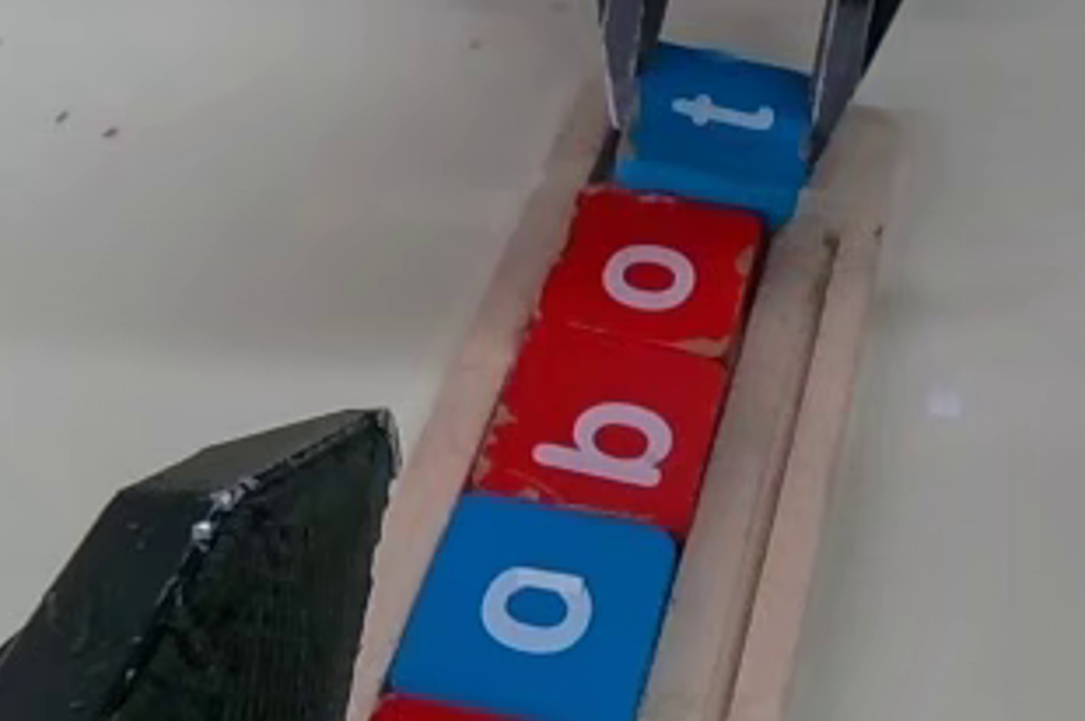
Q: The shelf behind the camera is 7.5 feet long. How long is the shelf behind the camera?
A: The shelf behind the camera is 7.5 feet long.
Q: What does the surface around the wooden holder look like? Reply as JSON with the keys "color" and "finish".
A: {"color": "off-white", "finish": "smooth"}
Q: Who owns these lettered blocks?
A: I can't tell from the photo who owns them.
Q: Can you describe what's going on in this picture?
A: Red and blue blocks with white lowercase letters sit in a row in a light wooden holder. Thin gripper fingers are at either side of the blue block with a "t" at the far end. A dark, angular object sticks into view at the lower left.
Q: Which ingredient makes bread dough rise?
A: Usually yeast.
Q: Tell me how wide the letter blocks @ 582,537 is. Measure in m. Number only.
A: 0.032
